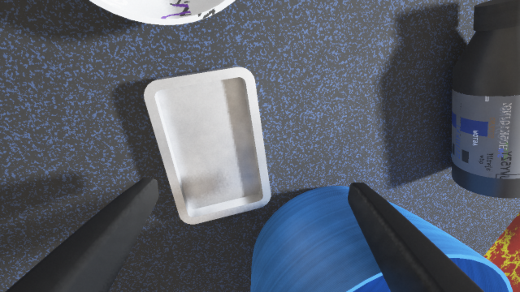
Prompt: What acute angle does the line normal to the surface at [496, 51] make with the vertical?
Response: ~67°.

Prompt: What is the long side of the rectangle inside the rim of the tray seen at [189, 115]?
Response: ~0.08m.

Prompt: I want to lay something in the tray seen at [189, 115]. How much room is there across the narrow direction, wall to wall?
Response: ~0.05m.

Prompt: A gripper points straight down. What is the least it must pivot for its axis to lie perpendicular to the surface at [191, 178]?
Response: ~0°.

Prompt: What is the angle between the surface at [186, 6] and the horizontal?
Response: ~54°.

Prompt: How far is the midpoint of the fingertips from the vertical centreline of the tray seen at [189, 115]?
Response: ~0.02m.

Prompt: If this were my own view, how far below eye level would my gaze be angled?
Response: ~67°.

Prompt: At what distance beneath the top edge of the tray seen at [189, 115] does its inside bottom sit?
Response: ~0.01m.

